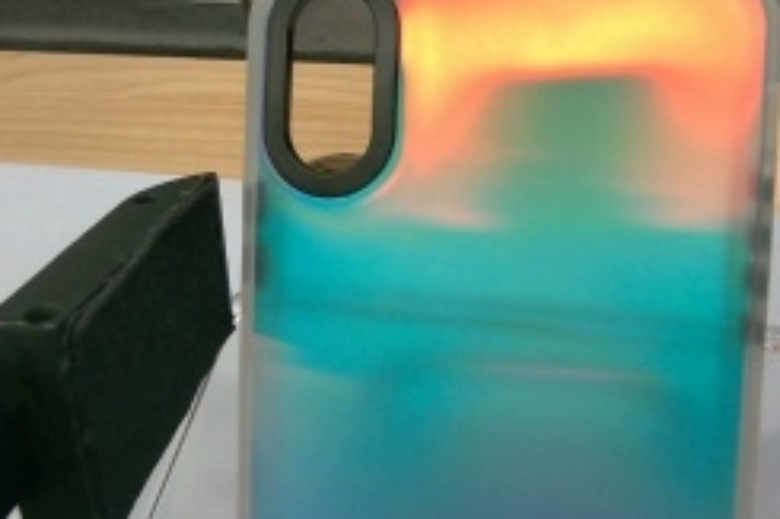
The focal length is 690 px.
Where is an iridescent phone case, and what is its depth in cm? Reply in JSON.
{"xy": [501, 281], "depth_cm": 8.0}
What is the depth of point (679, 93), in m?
0.076
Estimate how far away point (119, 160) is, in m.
0.276
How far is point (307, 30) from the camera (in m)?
1.485
